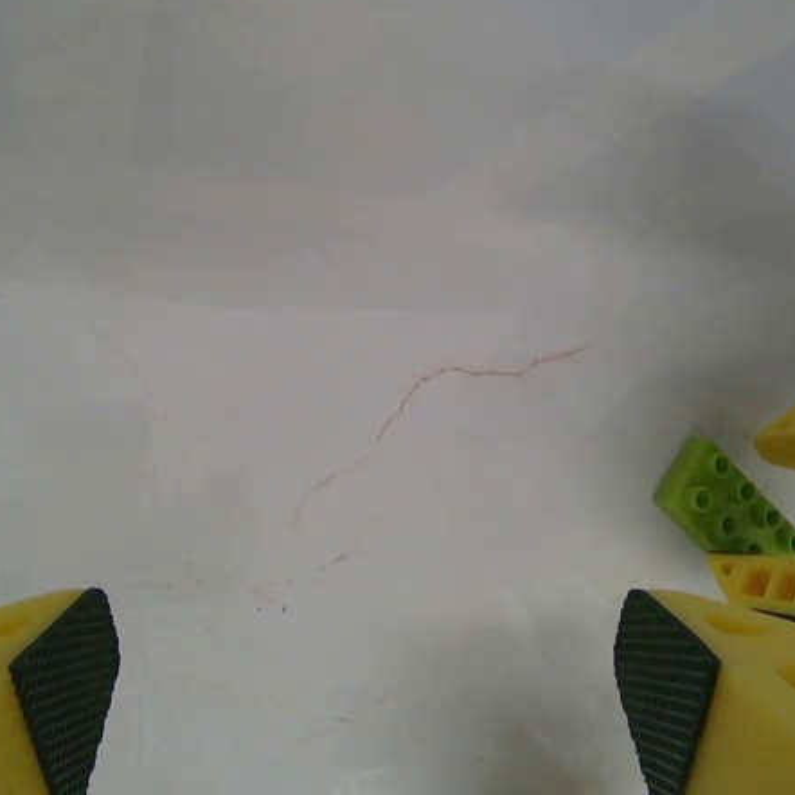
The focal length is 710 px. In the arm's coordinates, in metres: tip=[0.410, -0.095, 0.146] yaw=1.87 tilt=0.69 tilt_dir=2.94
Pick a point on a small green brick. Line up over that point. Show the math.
Small green brick: at (704, 493)
Spot straight below the gripper: (210, 536)
Gap right in the image ≈ 0.181 m
Gap up in the image ≈ 0.008 m
Image right, in the arm's axes = (cos(yaw), sin(yaw)) = (cos(1.87), sin(1.87)) = (-0.295, 0.956)
Image up, in the arm's axes = (-sin(yaw), cos(yaw)) = (-0.956, -0.295)
Move = gap right · image right + gap up · image up = 0.181 · (-0.295, 0.956) + 0.008 · (-0.956, -0.295) = (-0.061, 0.171) m
Target = tip + move = (0.410, -0.095) + (-0.061, 0.171) = (0.349, 0.076) m
Distance to move = √((-0.061)² + 0.171²) = 0.182 m
Lined up before moving (within 0.02 m)? 0.182 ≥ 0.02, so no
